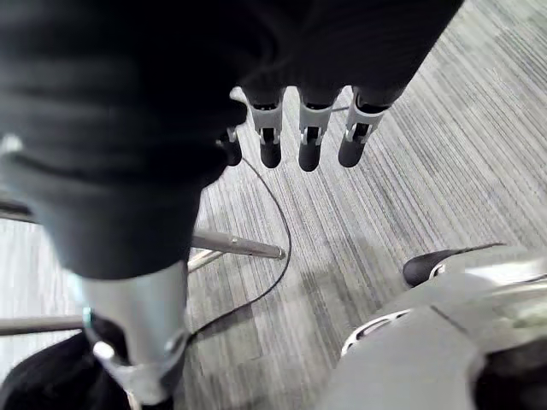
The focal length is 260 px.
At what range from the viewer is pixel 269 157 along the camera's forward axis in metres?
0.18

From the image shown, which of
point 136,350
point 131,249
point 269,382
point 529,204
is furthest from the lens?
point 269,382

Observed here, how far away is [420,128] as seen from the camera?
59.4 centimetres

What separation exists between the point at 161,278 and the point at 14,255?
1.50m

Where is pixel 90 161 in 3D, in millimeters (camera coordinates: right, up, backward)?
(-39, 12, -57)

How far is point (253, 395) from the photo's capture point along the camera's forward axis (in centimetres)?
61.9

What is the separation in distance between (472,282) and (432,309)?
4.2cm

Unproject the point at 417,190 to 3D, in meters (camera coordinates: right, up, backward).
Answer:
(0.329, 0.052, -0.568)

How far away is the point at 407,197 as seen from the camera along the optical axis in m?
0.57

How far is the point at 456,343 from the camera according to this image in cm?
11.2

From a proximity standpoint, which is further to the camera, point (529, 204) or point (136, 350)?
point (529, 204)

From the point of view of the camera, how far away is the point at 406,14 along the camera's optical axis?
0.06 meters

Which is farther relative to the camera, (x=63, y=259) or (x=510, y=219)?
(x=510, y=219)

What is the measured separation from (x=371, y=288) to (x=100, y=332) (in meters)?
0.56

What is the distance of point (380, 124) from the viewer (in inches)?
25.10

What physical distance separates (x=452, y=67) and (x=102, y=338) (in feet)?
2.60

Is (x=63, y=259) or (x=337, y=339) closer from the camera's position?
(x=63, y=259)

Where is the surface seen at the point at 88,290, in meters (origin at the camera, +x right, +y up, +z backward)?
(-0.063, -0.027, -0.092)

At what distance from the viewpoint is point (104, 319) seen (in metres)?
0.10

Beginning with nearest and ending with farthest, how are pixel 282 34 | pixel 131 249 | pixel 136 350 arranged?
pixel 282 34
pixel 131 249
pixel 136 350

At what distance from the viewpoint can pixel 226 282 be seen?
2.404ft

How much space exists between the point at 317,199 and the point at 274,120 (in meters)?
0.54

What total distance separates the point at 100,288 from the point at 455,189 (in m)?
0.64
